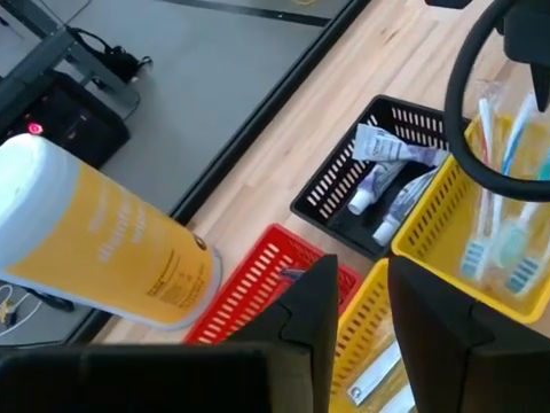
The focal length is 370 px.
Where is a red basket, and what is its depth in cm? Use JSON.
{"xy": [248, 291], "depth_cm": 35.8}
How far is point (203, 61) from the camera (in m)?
2.38
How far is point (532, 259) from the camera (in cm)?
27.0
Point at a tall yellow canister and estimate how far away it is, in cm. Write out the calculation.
Pixel: (87, 234)
Edges: (70, 300), (107, 176)
Apparent span = √((107 − 70)² + (300 − 176)²) = 129 px
Actual span ≈ 10.7 cm
Distance from the camera = focal length × actual span ÷ apparent span = 370 × 10.7 ÷ 129 = 30.7 cm
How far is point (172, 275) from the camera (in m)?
0.35
